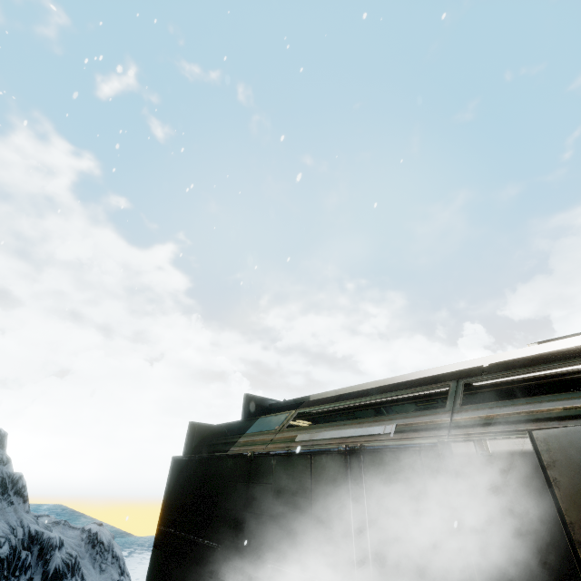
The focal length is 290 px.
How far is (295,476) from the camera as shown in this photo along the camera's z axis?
4.59 meters

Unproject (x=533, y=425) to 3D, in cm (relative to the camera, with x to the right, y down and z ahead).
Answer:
(255, 142, 305)

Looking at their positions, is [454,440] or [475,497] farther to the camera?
[454,440]

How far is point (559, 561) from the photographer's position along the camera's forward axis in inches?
97.2

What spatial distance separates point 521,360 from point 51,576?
479 inches

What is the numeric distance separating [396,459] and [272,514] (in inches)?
95.3

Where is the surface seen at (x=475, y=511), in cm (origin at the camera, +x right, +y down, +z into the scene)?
(193, 231, 303)

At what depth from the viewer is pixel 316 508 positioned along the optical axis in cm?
411

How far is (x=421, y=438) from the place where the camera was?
374cm

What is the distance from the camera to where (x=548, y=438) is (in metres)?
2.53

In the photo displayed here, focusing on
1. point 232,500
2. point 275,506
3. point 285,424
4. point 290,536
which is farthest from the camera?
point 285,424

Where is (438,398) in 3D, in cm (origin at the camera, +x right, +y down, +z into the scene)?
(274, 199, 539)

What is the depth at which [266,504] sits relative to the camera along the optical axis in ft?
15.8

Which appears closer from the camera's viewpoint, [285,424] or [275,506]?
[275,506]

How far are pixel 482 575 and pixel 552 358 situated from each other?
366cm

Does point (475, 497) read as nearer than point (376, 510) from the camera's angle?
Yes

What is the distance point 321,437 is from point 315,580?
1.78 meters

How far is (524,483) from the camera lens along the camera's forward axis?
9.23ft

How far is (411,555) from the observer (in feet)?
10.1

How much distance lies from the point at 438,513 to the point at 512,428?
120 cm

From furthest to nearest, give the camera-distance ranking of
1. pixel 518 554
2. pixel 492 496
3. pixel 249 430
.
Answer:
pixel 249 430 → pixel 492 496 → pixel 518 554

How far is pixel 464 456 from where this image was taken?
328 centimetres

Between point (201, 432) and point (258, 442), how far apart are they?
3124mm
